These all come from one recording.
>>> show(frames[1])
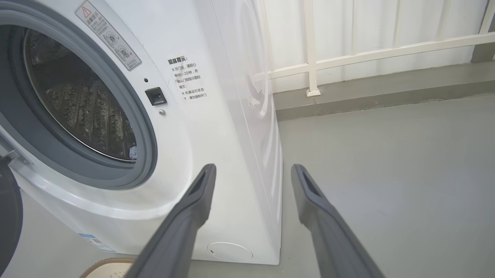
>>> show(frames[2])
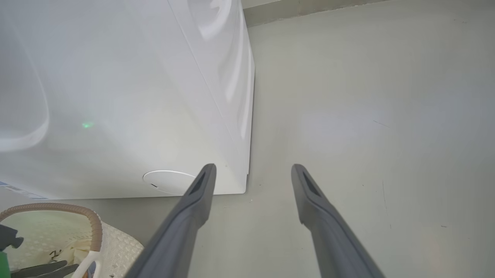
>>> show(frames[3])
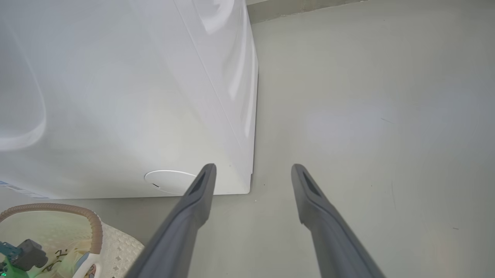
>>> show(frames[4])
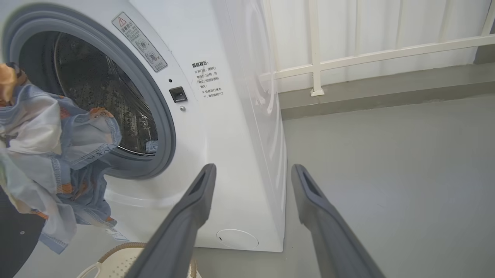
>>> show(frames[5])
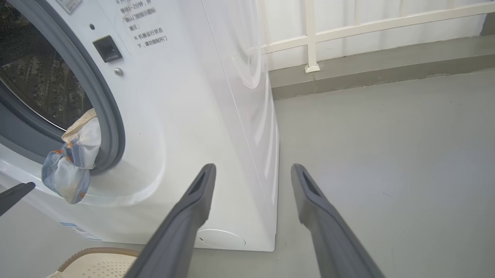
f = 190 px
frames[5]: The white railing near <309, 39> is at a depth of 0.81 meters.
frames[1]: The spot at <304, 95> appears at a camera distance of 1.00 meters.
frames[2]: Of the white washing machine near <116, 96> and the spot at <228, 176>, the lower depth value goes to the white washing machine near <116, 96>.
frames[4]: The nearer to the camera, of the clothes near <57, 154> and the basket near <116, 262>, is the clothes.
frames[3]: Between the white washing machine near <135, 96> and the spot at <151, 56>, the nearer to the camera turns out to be the spot at <151, 56>.
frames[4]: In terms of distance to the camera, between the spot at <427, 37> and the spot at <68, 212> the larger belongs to the spot at <427, 37>.
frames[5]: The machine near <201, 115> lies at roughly 0.19 meters from the camera.
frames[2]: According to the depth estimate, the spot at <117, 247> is 0.27 meters from the camera.
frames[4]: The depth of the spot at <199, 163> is 0.35 meters.
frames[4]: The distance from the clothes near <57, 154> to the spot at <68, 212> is 0.08 meters.
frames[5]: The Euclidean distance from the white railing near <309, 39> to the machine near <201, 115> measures 0.80 meters.
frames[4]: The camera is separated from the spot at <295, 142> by 0.86 meters.
